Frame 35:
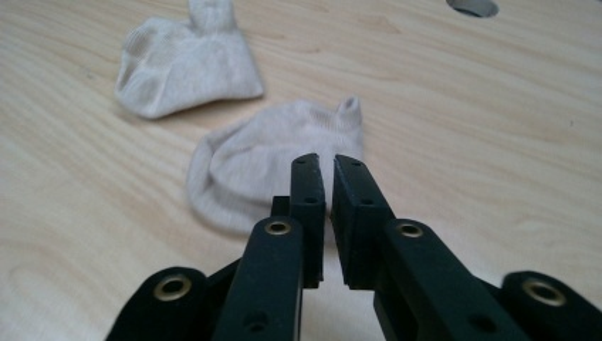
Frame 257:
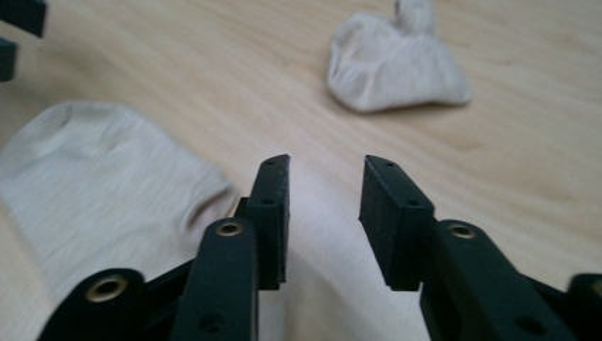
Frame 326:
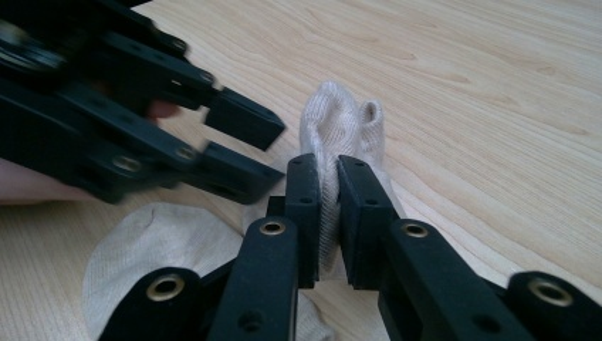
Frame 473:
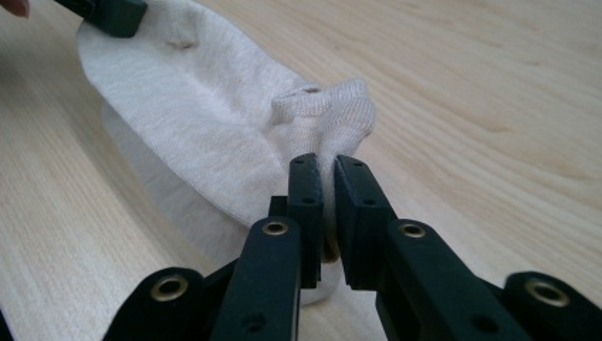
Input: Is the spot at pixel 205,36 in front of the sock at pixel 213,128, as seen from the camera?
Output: nope
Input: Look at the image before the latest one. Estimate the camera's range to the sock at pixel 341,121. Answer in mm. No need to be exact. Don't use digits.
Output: ninety-nine millimetres
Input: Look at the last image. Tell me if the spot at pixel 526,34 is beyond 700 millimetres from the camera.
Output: nope
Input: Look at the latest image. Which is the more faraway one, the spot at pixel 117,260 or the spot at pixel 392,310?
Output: the spot at pixel 117,260
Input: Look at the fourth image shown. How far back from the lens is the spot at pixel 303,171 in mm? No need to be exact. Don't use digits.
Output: ninety-two millimetres
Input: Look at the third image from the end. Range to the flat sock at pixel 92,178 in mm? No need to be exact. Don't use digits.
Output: one hundred fifty-five millimetres
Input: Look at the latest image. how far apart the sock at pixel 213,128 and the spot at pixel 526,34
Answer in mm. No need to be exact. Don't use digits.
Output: three hundred six millimetres
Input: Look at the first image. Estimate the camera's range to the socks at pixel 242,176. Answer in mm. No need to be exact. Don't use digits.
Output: one hundred fifty millimetres
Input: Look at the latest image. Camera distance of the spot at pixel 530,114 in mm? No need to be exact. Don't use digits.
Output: two hundred fifteen millimetres
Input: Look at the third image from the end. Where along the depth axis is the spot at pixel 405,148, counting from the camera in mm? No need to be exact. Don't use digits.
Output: one hundred seventy-five millimetres
